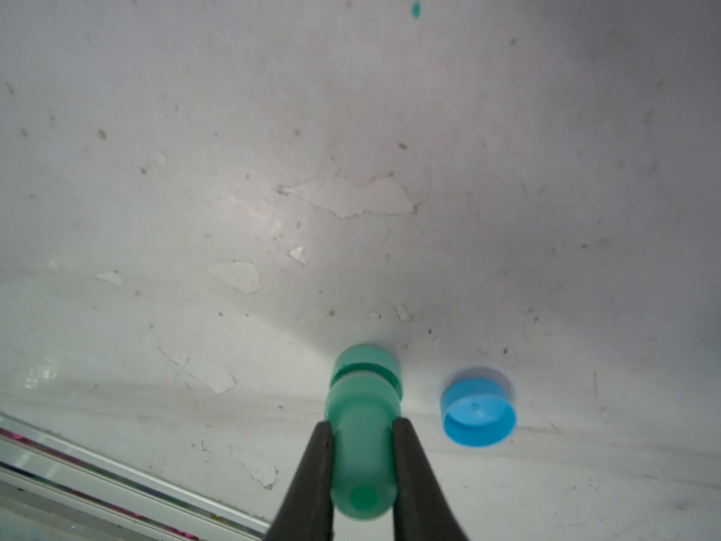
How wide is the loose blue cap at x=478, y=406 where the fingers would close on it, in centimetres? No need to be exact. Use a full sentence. To fit around the loose blue cap at x=478, y=406, the fingers should spread 3 cm.
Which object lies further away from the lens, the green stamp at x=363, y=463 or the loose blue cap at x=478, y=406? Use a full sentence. As for the green stamp at x=363, y=463 and the loose blue cap at x=478, y=406, the farther away is the loose blue cap.
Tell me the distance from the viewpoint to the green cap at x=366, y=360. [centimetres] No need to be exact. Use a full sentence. The range from the camera to the green cap at x=366, y=360 is 11 cm.
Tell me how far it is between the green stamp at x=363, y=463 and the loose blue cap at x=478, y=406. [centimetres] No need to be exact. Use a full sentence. From the green stamp at x=363, y=463 to the loose blue cap at x=478, y=406 it is 6 cm.
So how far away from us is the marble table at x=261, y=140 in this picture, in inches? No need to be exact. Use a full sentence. In camera coordinates, the marble table at x=261, y=140 has a depth of 3 in.
